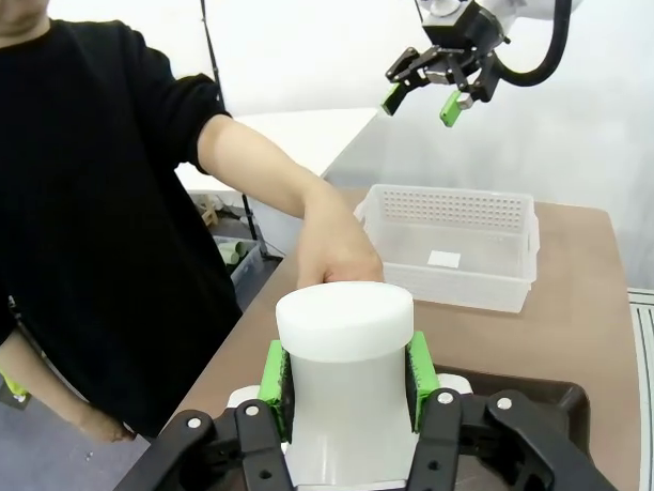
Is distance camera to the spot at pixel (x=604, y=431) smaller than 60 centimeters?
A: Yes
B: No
A: Yes

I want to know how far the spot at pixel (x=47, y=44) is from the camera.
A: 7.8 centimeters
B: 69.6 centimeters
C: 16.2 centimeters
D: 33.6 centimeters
D: 33.6 centimeters

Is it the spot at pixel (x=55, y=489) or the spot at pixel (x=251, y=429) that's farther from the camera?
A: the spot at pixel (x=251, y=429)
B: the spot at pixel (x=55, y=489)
B: the spot at pixel (x=55, y=489)

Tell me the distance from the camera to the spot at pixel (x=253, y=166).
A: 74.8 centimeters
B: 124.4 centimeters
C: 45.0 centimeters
C: 45.0 centimeters

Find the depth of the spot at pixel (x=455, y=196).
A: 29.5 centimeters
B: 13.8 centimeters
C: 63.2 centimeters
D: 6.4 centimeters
C: 63.2 centimeters

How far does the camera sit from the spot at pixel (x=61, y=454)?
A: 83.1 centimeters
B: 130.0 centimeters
B: 130.0 centimeters

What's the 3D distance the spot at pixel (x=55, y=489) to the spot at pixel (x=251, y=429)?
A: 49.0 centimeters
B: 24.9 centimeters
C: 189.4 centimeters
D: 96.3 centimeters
C: 189.4 centimeters

